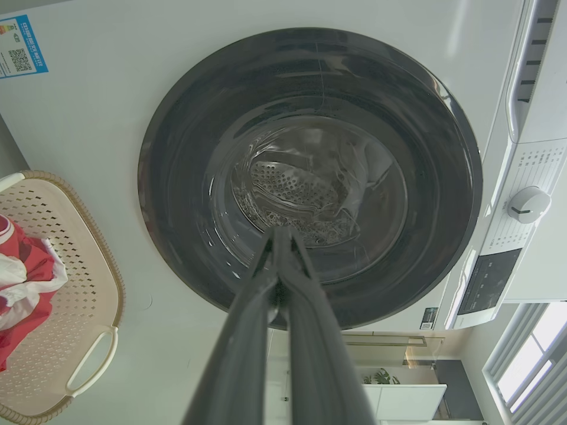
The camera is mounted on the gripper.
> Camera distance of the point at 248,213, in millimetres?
511 millimetres
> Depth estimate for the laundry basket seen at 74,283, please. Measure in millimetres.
471 millimetres
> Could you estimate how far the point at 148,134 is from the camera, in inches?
14.8 inches
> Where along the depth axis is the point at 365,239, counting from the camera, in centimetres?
48.2 centimetres
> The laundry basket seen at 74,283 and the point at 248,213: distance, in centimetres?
32.0 centimetres
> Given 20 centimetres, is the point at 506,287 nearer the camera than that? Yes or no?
no
